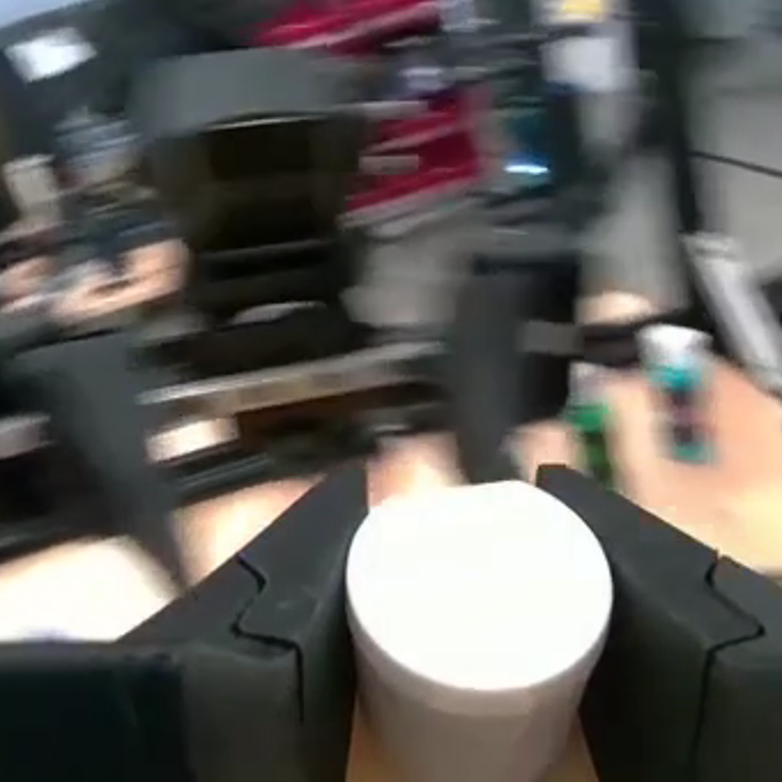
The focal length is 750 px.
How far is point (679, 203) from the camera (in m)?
0.64
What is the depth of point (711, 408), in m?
0.61
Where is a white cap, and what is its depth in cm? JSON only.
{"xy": [477, 564], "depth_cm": 7.5}
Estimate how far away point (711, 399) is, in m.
0.62
